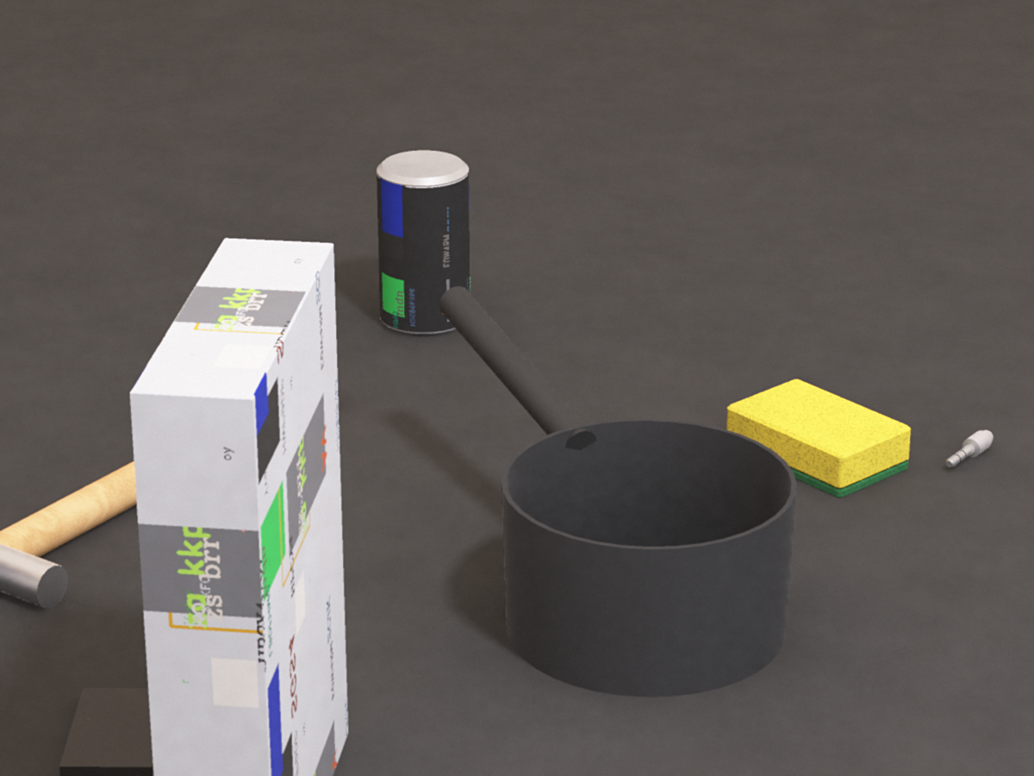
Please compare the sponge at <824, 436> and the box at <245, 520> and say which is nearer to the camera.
I'd say the box.
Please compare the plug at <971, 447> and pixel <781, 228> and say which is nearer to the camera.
I'd say the plug at <971, 447>.
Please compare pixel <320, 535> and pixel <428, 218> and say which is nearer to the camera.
I'd say pixel <320, 535>.
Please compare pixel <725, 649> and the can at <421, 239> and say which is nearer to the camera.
I'd say pixel <725, 649>.
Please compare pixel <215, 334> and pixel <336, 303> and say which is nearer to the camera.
I'd say pixel <215, 334>.
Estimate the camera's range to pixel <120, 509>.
Around 183 cm.
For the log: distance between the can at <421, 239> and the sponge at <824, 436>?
Around 36 cm, point to point.
